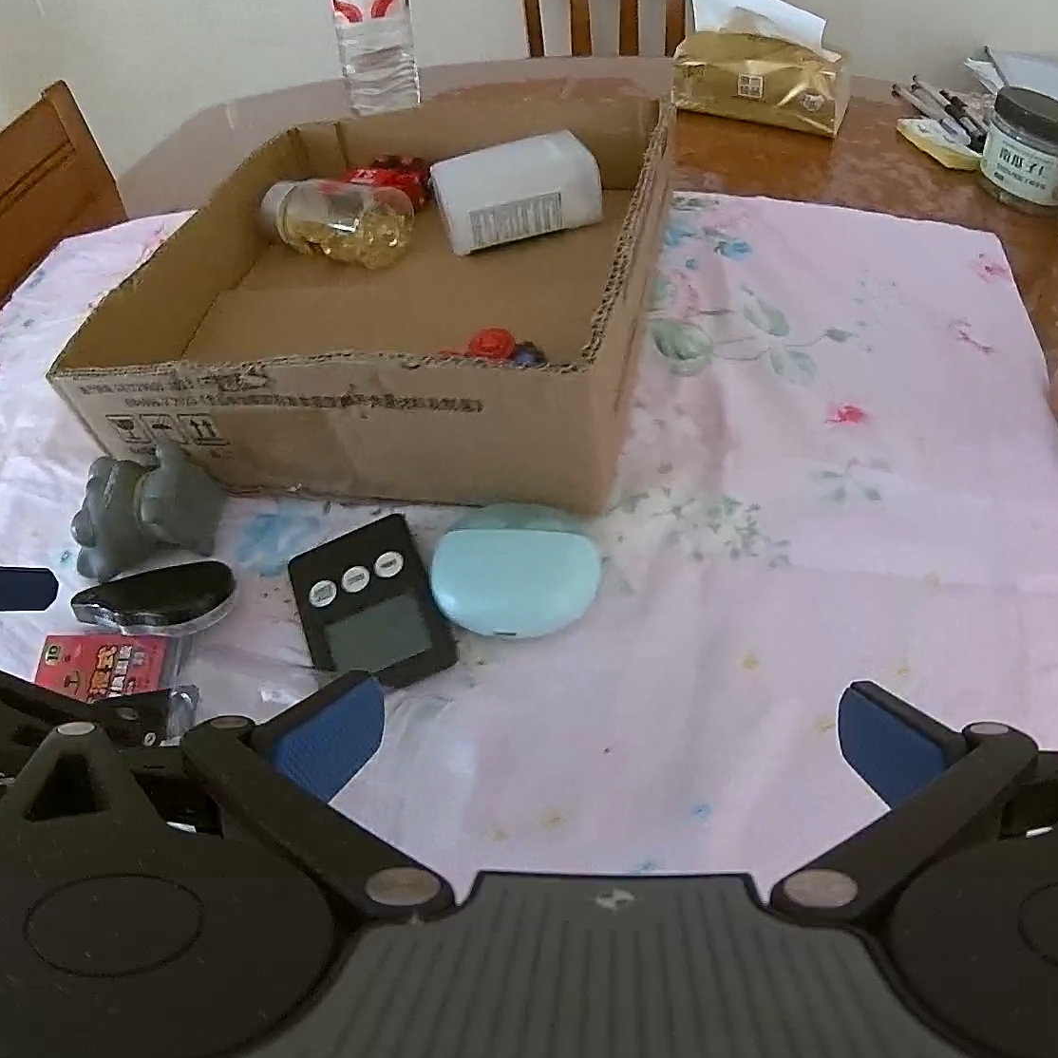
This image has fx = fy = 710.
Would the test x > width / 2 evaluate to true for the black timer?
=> no
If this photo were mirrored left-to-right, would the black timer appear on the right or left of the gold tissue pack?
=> right
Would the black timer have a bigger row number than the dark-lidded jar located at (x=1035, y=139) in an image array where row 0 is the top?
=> yes
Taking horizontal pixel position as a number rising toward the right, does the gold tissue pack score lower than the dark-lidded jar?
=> yes
